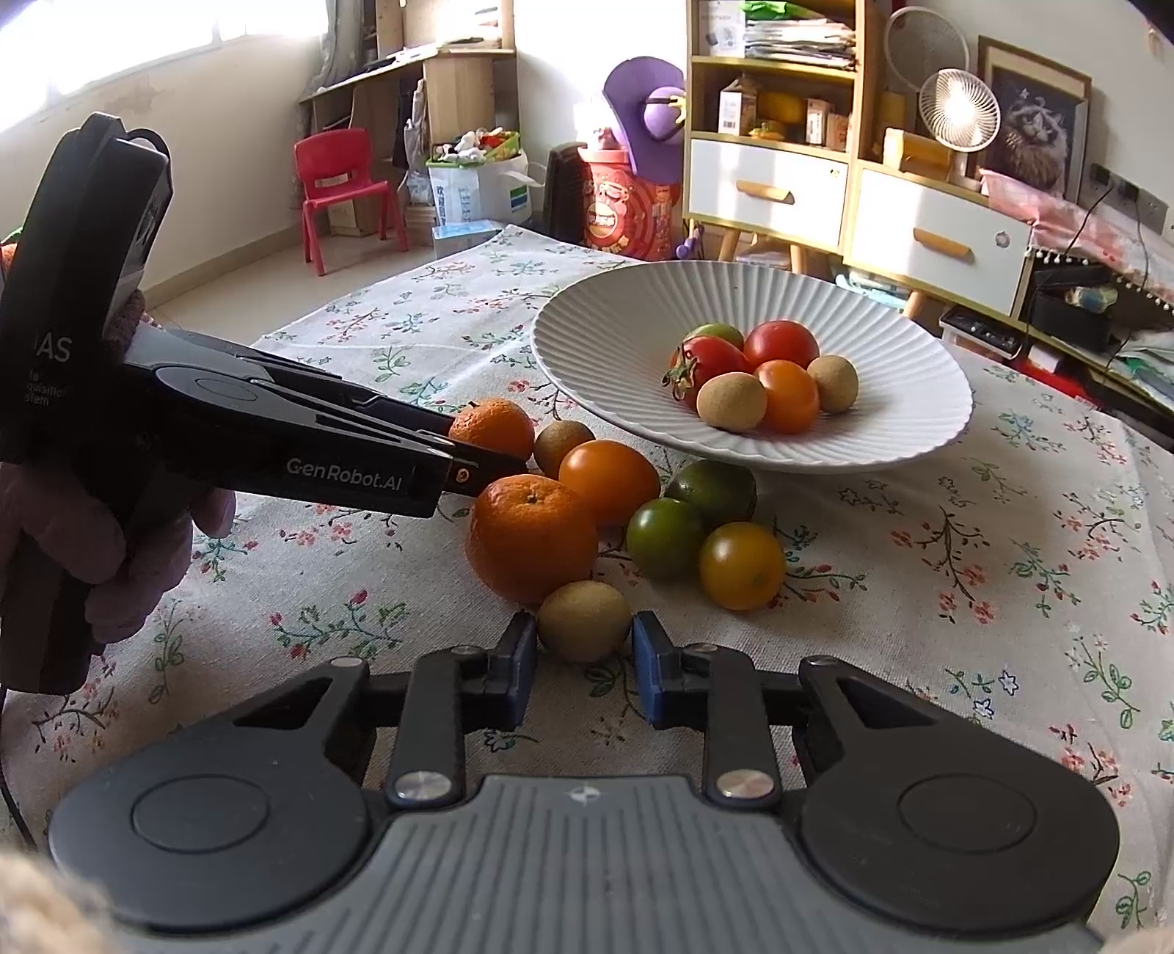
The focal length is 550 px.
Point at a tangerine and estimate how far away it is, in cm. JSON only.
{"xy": [532, 541], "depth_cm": 15.9}
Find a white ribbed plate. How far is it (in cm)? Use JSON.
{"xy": [609, 332], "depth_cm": 26.8}
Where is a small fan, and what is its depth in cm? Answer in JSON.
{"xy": [955, 104], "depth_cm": 68.0}
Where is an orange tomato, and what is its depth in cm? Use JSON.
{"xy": [792, 395], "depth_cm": 21.2}
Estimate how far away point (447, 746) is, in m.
0.06
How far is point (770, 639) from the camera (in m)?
0.16
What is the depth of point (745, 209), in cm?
102.6
